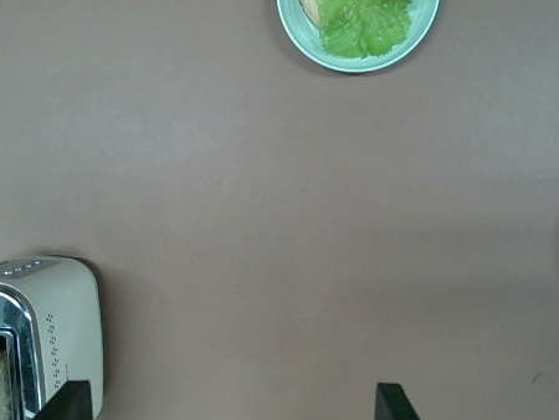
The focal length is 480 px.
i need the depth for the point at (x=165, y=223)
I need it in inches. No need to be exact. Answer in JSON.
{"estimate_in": 26}
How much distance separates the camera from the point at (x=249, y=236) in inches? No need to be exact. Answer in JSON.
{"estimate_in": 26}
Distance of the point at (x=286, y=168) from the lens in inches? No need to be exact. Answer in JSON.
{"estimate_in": 25}
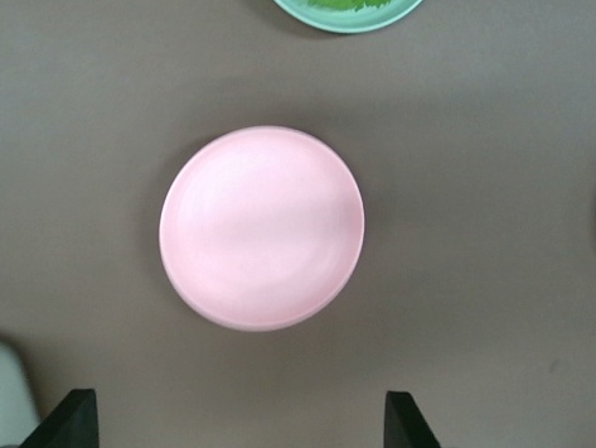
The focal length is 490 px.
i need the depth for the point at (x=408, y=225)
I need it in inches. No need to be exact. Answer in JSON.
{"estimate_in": 21}
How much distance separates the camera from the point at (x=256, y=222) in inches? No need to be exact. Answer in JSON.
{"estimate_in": 19}
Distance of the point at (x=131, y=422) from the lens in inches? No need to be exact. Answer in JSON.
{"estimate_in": 20}
